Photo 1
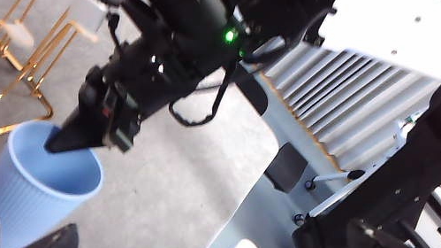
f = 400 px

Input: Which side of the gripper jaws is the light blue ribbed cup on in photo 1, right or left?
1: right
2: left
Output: 2
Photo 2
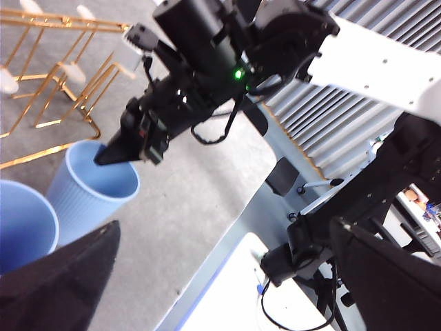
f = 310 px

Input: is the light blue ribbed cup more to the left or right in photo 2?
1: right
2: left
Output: 2
